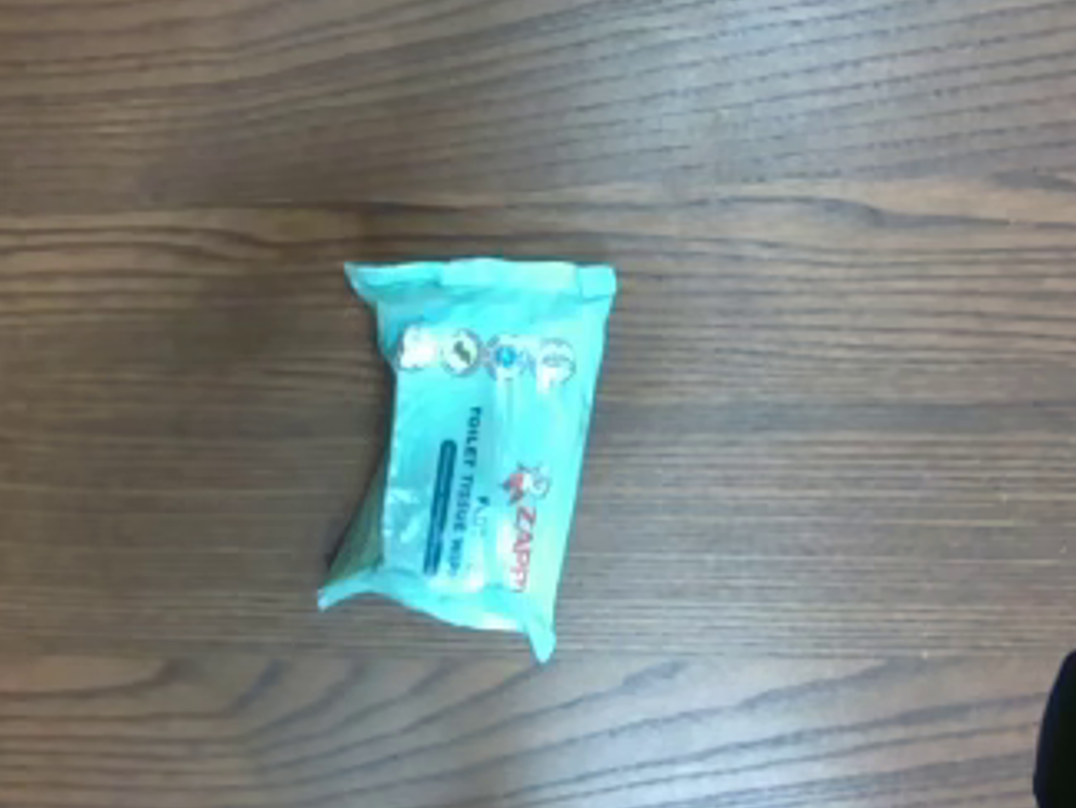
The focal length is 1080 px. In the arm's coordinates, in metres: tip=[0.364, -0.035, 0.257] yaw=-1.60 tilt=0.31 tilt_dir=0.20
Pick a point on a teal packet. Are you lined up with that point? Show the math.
Teal packet: at (491, 326)
Where the gripper would land: (511, 313)
Gap right in the image ≈ -0.006 m
Gap up in the image ≈ -0.004 m
Image right, in the arm's axes = (cos(yaw), sin(yaw)) = (cos(-1.60), sin(-1.60)) = (-0.029, -1.000)
Image up, in the arm's axes = (-sin(yaw), cos(yaw)) = (1.000, -0.029)
Move = gap right · image right + gap up · image up = -0.006 · (-0.029, -1.000) + (-0.004) · (1.000, -0.029) = (-0.004, 0.006) m
New position = tip + move = (0.364, -0.035) + (-0.004, 0.006) = (0.360, -0.029) m
Length of the move = √((-0.004)² + 0.006²) = 0.007 m
Lined up (within 0.02 m)? 0.007 < 0.02, so yes
